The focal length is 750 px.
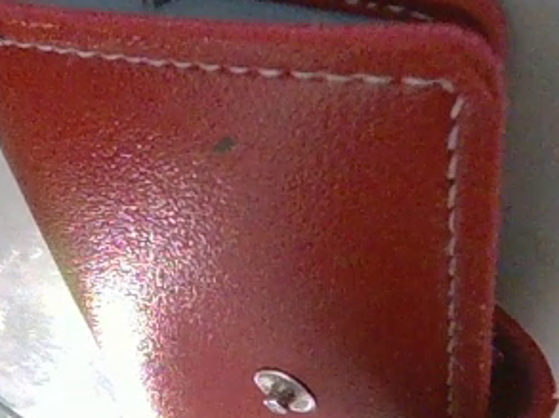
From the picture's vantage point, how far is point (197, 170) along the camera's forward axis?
3.16 inches

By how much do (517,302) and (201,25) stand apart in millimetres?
54

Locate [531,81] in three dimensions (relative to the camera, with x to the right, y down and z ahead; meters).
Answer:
(0.024, -0.012, 0.076)

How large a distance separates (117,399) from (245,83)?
0.164 meters

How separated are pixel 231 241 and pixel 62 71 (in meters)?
0.026

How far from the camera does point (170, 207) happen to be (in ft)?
0.286

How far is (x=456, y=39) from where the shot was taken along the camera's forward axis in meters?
0.061

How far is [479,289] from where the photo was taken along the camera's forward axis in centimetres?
7.5

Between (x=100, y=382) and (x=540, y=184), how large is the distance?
161 millimetres

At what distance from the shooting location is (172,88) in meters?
0.074

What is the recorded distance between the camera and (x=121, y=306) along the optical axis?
11.0cm

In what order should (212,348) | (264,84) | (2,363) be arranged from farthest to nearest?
1. (2,363)
2. (212,348)
3. (264,84)

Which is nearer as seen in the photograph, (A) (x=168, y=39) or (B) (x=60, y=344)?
(A) (x=168, y=39)

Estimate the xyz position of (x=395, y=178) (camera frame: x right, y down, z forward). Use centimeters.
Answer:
(1.0, -0.3, 6.9)

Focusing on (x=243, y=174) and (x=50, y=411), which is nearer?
(x=243, y=174)

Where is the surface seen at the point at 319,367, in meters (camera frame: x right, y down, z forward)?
(0.005, 0.020, 0.094)

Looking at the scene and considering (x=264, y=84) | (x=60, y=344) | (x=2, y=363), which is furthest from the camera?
(x=2, y=363)

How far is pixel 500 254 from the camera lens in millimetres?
93

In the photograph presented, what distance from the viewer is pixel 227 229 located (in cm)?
8.5

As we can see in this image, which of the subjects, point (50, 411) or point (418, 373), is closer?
point (418, 373)

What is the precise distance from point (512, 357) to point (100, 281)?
2.26 inches

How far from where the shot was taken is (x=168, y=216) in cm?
8.9

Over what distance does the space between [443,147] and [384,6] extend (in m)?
0.019
